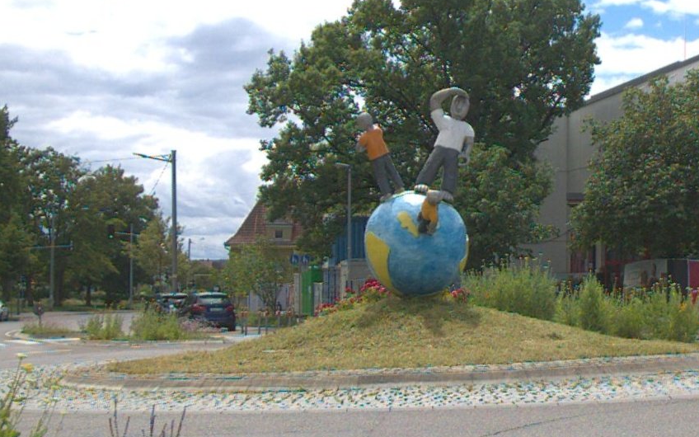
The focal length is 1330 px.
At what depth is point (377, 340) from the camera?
20979 mm

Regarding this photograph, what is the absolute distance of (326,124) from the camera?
60059 millimetres

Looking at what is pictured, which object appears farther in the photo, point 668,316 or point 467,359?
point 668,316

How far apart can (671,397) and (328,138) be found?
150 ft

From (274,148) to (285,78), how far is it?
9.57 feet

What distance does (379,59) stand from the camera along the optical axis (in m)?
58.2

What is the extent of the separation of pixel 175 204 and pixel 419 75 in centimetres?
1908

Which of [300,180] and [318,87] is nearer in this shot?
[318,87]

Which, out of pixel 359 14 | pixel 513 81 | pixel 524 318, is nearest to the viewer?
pixel 524 318

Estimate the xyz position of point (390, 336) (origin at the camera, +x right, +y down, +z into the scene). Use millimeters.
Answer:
(639, 1777, 21010)

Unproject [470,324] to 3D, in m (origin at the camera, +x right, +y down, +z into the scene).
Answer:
(1.96, 1.64, 21.55)

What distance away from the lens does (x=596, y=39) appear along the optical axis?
59.9 m

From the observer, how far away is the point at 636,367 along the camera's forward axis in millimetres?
18688

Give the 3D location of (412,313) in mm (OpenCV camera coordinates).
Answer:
(1042, 1513, 22269)

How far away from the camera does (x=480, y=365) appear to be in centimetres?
1842

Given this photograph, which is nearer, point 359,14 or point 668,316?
point 668,316

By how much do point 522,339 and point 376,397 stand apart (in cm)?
508

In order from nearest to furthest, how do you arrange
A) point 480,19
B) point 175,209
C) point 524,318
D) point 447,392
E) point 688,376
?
point 447,392
point 688,376
point 524,318
point 480,19
point 175,209

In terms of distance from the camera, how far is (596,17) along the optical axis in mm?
59841

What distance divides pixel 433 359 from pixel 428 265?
431cm

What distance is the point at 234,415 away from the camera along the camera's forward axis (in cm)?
1533

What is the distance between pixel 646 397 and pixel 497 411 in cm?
206

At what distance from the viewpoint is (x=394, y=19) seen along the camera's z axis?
6190 centimetres
